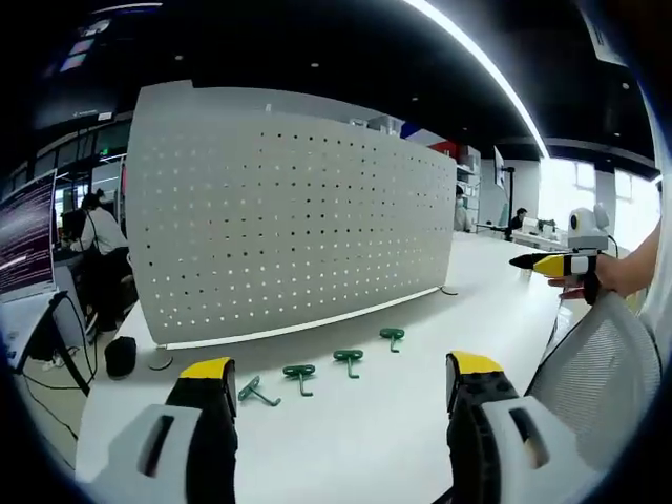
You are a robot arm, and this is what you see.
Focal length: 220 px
Does the spot at x=474, y=343 appear deeper in the image than the spot at x=428, y=386? Yes or no?
Answer: yes
Which sits closer to the camera, the spot at x=508, y=234 or the spot at x=307, y=349, in this frame?
Answer: the spot at x=307, y=349
Could you estimate how far the spot at x=441, y=362 is from the camera? (in m)
Answer: around 0.297 metres
What depth does the camera see the spot at x=207, y=397 at? (in m)
Answer: around 0.064 metres
